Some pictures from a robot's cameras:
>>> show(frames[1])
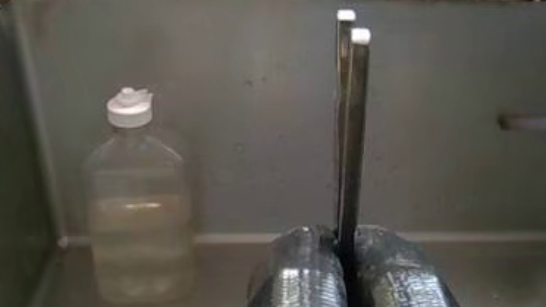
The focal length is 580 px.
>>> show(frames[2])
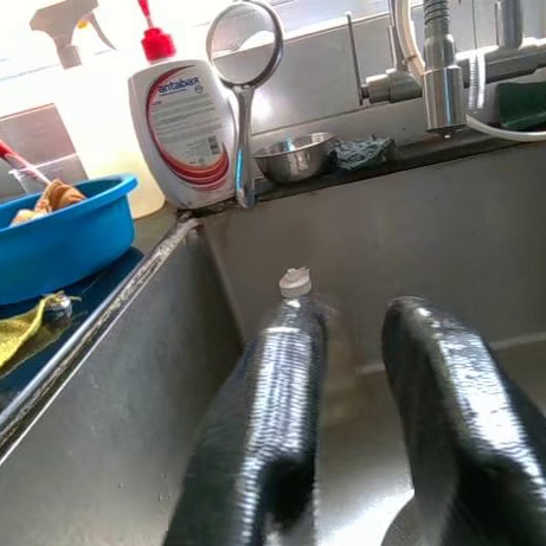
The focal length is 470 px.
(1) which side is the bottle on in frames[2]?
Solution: left
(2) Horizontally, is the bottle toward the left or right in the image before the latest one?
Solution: left
